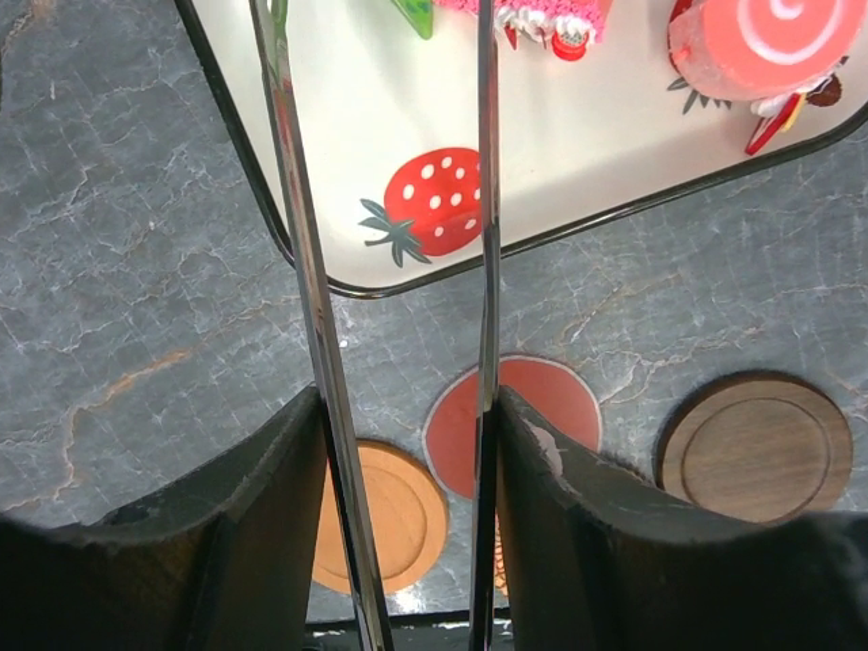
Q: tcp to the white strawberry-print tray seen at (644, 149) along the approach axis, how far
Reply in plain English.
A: The approach-axis offset between the TCP and the white strawberry-print tray seen at (644, 149) is 0.135m.
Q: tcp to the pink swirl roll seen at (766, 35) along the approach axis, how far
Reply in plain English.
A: The approach-axis offset between the TCP and the pink swirl roll seen at (766, 35) is 0.127m.
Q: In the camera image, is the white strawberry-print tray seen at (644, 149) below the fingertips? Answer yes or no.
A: No.
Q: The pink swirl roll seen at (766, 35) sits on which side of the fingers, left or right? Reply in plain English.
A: From the hand's current position, the pink swirl roll seen at (766, 35) is to the right.
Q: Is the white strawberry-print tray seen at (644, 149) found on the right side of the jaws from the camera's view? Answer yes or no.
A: Yes.
